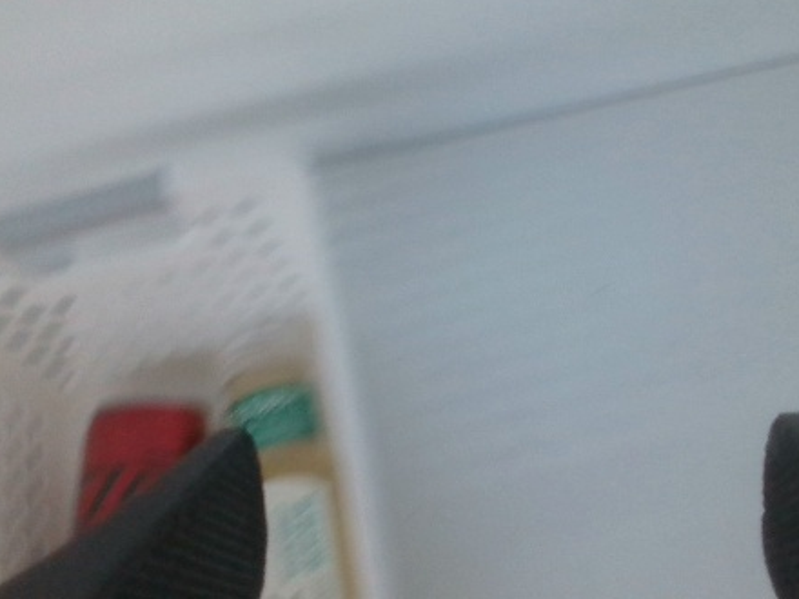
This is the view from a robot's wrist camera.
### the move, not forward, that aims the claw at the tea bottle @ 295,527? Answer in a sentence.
You'd go 84 mm left and 155 mm down.

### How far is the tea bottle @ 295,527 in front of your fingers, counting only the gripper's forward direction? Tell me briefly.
Around 182 mm to go.

